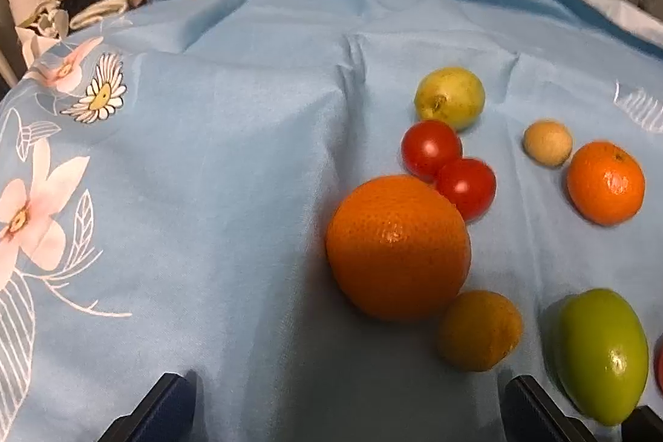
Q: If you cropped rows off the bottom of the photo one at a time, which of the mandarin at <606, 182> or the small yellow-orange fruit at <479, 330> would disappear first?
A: the small yellow-orange fruit
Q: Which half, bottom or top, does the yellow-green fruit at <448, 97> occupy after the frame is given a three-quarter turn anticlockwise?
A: bottom
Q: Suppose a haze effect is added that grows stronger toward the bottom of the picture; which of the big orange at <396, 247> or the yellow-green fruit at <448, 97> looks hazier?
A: the big orange
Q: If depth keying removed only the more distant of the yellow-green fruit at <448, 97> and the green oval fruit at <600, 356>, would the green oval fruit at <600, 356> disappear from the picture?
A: no
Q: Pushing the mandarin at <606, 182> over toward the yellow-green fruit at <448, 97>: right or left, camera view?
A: left
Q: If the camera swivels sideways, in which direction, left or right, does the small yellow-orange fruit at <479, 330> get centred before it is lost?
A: right
